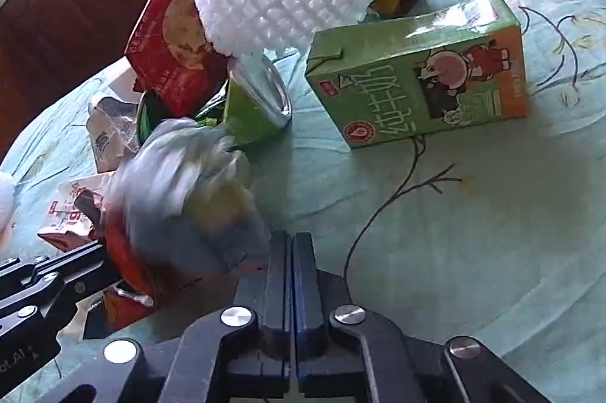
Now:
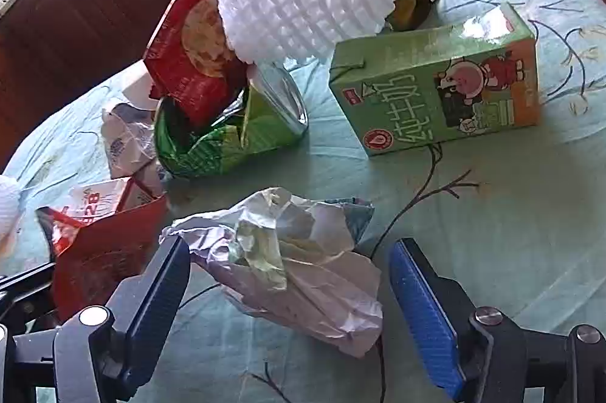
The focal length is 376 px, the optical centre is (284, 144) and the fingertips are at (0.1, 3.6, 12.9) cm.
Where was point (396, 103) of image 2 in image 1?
[376, 94]
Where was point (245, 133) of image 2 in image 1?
[224, 126]
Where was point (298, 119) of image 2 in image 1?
[280, 111]
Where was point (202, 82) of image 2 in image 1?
[183, 75]
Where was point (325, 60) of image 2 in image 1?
[305, 50]
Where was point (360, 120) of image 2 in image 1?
[339, 112]
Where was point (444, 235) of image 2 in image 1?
[425, 232]
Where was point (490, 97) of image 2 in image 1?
[474, 87]
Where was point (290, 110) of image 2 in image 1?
[271, 101]
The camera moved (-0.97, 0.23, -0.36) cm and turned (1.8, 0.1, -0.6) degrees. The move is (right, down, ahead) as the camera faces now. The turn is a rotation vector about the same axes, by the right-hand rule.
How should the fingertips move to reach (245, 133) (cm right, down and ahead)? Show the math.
In image 1: (224, 126)
Lens distortion: small
With the camera's turn undone = (224, 126) rotated by (-1.8, -0.1, 0.6) degrees = (224, 137)
Parallax in x = 224 - 245 = -21 px
Pixels from centre = 224 - 284 = -60 px
Depth = (focal length × move right - pixels from centre × move ahead) / parallax = (376 × (-0.97) - (-60) × (-0.36)) / (-21) = (-364.72 - 21.6) / (-21) = -386.32 / (-21) = 18.4 cm
Right of the camera = (x - centre x) × depth / focal length = (245 - 284) × 18.4 / 376 = -1.9 cm
Down from the camera = (y - centre y) × depth / focal length = (133 - 144) × 18.4 / 376 = -0.5 cm
From the fingertips = (right, down, depth) - fingertips = (-1.9, -0.5, 18.4) - (0.1, 3.6, 12.9) = (-2.0, -4.1, 5.5) cm
Would the fingertips close on that exact spot? no
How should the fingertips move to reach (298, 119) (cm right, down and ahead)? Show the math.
In image 1: (280, 111)
Lens distortion: small
With the camera's turn undone = (280, 111) rotated by (-1.8, -0.1, 0.6) degrees = (280, 123)
Parallax in x = 280 - 298 = -18 px
Pixels from centre = 280 - 284 = -4 px
Depth = (focal length × move right - pixels from centre × move ahead) / parallax = (376 × (-0.97) - (-4) × (-0.36)) / (-18) = (-364.72 - 1.44) / (-18) = -366.16 / (-18) = 20.3 cm
Right of the camera = (x - centre x) × depth / focal length = (298 - 284) × 20.3 / 376 = 0.8 cm
Down from the camera = (y - centre y) × depth / focal length = (119 - 144) × 20.3 / 376 = -1.3 cm
From the fingertips = (right, down, depth) - fingertips = (0.8, -1.3, 20.3) - (0.1, 3.6, 12.9) = (0.7, -4.9, 7.4) cm
Would the fingertips close on that exact spot? no
